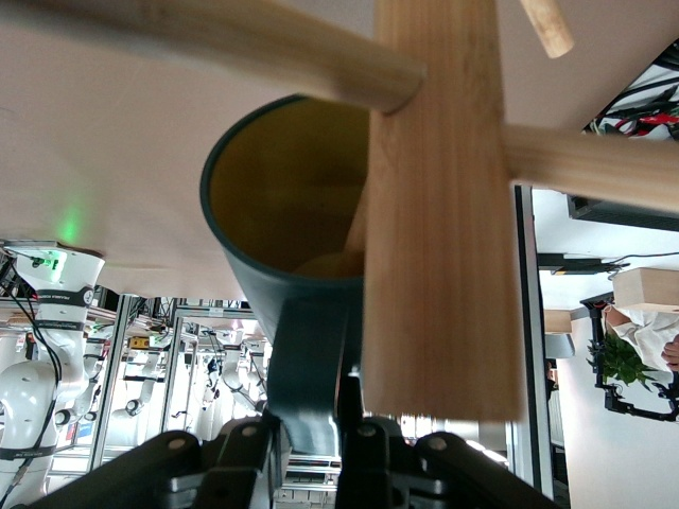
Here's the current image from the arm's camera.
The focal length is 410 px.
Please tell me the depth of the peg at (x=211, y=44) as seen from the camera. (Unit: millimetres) 70 mm
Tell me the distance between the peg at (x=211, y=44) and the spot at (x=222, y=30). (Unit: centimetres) 0.3 cm
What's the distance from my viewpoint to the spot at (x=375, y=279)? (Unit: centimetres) 9.1 cm
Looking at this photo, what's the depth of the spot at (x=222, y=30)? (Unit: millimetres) 69 mm
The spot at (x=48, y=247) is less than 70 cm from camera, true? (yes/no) no
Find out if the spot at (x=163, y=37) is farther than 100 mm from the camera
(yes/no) no
